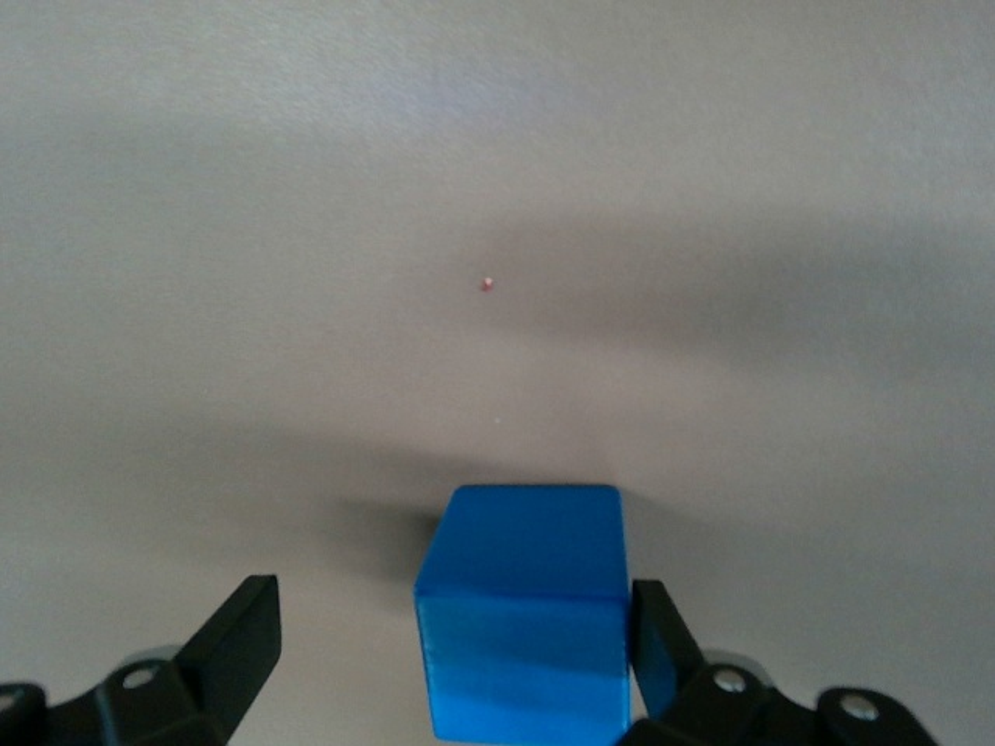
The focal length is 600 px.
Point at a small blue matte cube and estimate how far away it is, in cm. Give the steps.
Pixel: (523, 582)
Opposite edges: (418, 616), (627, 616)
Span in pixels = 627 - 418 = 209 px
True span ≈ 4.7 cm
Depth = focal length × true span / span in pixels = 600 × 4.7 / 209 = 13.5 cm
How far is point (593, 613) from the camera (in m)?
0.132
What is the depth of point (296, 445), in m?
0.186
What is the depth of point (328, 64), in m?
0.149
